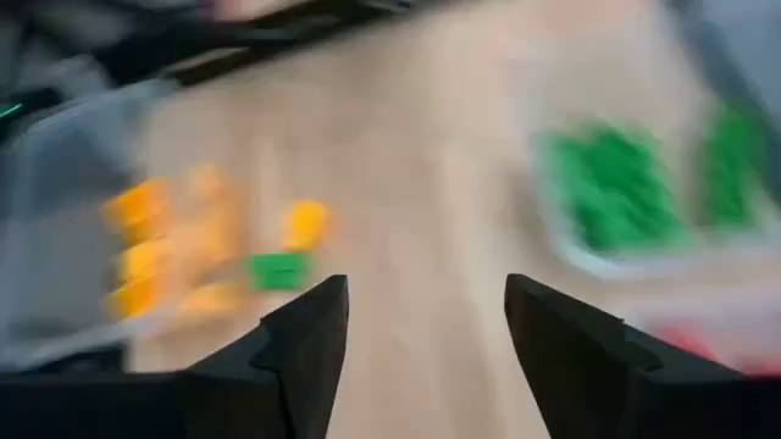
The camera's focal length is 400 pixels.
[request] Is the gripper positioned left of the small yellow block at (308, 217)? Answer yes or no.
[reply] no
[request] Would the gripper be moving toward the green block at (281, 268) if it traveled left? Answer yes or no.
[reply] yes
